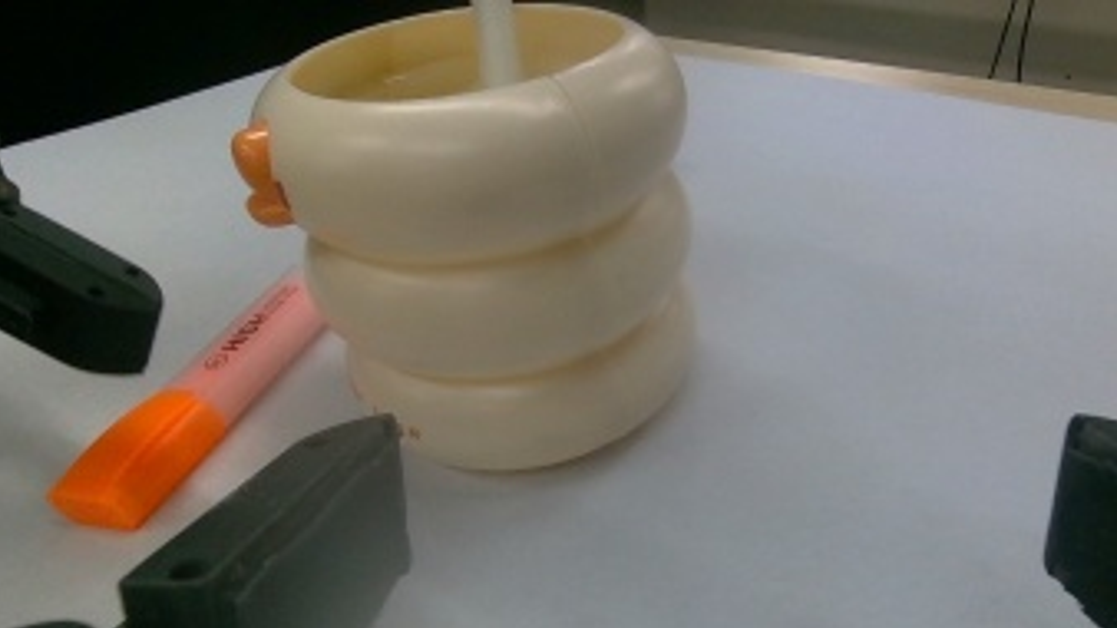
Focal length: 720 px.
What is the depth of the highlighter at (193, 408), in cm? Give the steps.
True span ≈ 2.2 cm
Edge pixels: (169, 384), (223, 438)
Apparent span = √((223 − 169)² + (438 − 384)²) = 76 px
Depth = focal length × true span ÷ apparent span = 720 × 2.2 ÷ 76 = 20.8 cm
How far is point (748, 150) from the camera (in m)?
0.350
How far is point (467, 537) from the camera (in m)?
0.180
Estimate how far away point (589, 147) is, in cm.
14.4
